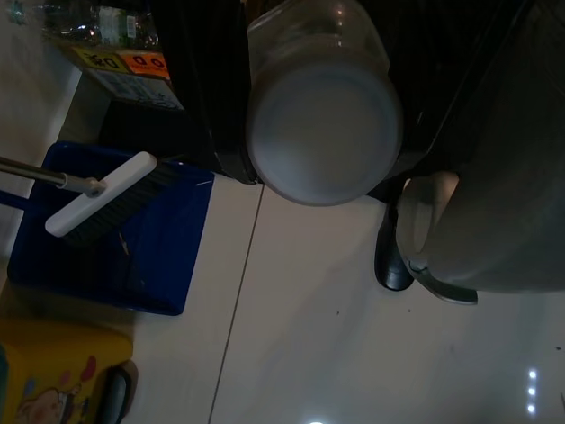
[request] Point (278, 365) — depth in cm? Format: JSON
[reply] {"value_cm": 54.0}
[request] Point (20, 30) — depth in cm? Format: JSON
[reply] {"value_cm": 46.5}
[request] Point (309, 97) — depth in cm? Format: JSON
[reply] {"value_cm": 7.1}
